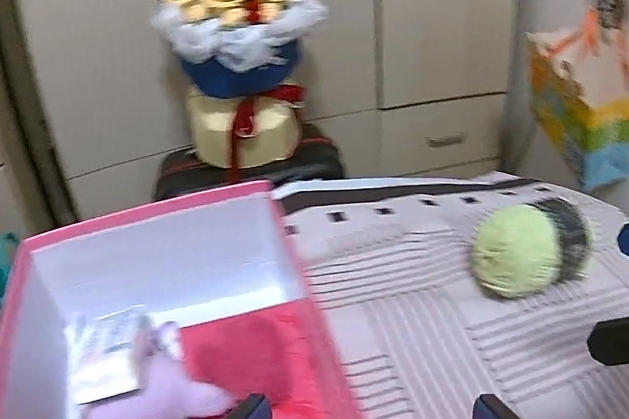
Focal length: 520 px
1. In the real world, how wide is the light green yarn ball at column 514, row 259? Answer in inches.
Best guess: 3.0 in.
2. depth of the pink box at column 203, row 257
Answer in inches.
About 16.2 in.
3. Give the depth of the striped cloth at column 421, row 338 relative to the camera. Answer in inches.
Approximately 16.7 in.
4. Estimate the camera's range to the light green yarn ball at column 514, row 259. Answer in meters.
It's about 0.413 m away.
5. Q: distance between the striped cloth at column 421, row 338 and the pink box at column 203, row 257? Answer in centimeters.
Straight line: 18.9 cm.
